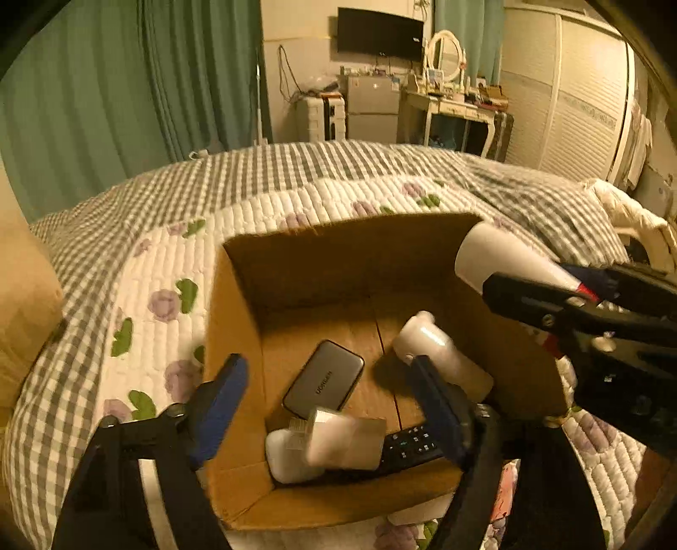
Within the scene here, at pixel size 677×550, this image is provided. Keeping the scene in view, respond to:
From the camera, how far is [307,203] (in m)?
0.361

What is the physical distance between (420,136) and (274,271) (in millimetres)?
2144

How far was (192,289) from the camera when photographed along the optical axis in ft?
0.901

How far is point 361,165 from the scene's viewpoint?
1.420 feet

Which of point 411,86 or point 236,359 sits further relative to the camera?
point 411,86

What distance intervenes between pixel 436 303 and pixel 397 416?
127 mm

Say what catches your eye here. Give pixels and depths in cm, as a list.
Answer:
- white case [284,459]: 17.2 cm
- white bottle [427,345]: 20.1 cm
- white charger [343,438]: 15.2 cm
- open cardboard box [237,322]: 18.5 cm
- grey power bank [324,377]: 19.4 cm
- black remote [413,442]: 17.6 cm

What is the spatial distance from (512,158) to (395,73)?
1334 mm

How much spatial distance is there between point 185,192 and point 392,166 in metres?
0.384

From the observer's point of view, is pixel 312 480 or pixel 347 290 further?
pixel 347 290

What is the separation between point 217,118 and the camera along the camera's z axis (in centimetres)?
165.0

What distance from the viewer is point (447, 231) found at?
21.1cm

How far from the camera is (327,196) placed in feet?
1.193

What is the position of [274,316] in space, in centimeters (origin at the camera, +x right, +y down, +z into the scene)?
(-5.3, 2.7, 25.9)

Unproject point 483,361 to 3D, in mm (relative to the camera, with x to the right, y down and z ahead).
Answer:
(149, 68, 211)

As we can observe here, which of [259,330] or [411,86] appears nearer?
[259,330]

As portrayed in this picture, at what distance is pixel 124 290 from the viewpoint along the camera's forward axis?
0.245 meters

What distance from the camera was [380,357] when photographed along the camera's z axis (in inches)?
9.29
